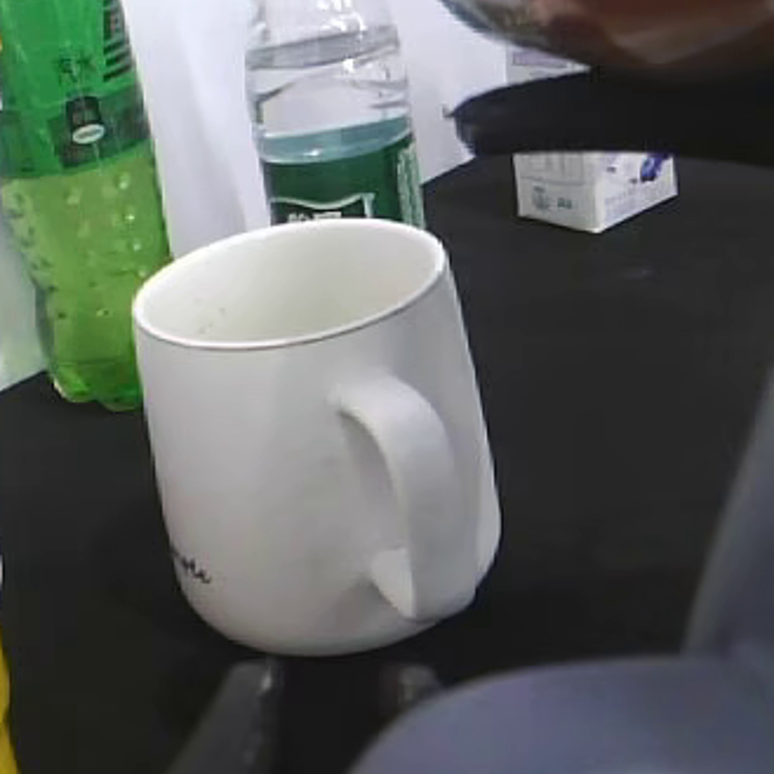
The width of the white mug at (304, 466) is 8.2 cm.
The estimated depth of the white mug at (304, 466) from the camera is 26.6 cm.
